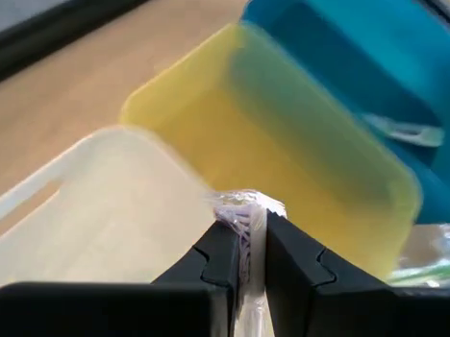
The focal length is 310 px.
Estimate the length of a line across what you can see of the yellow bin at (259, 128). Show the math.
Real size: about 18.9 cm
Edges: (175, 65), (408, 232)
Apparent size = sqrt((408 - 175)^2 + (232 - 65)^2) = 287 px
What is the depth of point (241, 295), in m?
0.086
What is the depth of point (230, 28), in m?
0.221
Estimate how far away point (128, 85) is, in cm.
24.8
